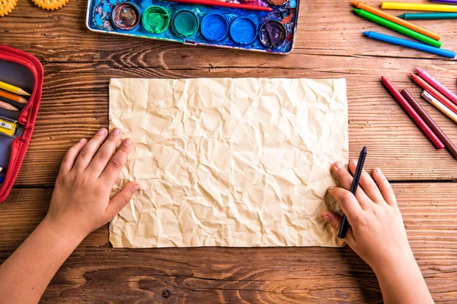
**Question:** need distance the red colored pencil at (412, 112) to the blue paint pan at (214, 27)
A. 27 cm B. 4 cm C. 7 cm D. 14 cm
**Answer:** A.

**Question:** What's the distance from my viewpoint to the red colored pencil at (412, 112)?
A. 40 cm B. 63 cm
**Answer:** B.

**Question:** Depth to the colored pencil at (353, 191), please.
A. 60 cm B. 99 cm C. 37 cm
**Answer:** A.

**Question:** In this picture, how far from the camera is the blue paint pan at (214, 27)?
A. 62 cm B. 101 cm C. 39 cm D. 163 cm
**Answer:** A.

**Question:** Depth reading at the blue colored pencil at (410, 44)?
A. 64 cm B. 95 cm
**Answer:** A.

